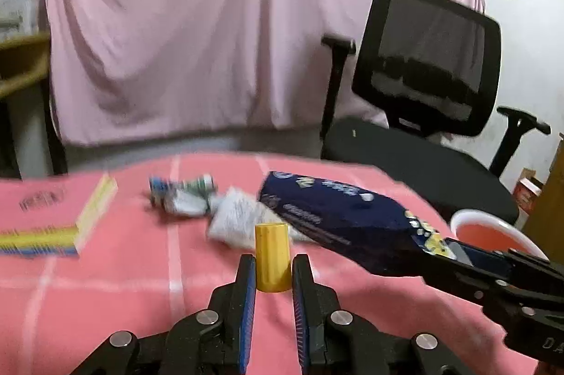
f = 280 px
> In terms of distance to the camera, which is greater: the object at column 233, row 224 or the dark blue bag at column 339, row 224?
The object at column 233, row 224
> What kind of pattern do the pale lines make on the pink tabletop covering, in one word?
Checked
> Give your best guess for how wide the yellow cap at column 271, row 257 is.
Approx. 1.4 centimeters
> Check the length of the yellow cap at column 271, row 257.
Approx. 2.9 centimeters
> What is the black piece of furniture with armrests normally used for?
It is normally used for sitting on.
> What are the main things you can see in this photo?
Gripper arms, yellow object, dark blue packet, crumpled wrappers, book-like stack, office chair, pink curtain, and white-rimmed container
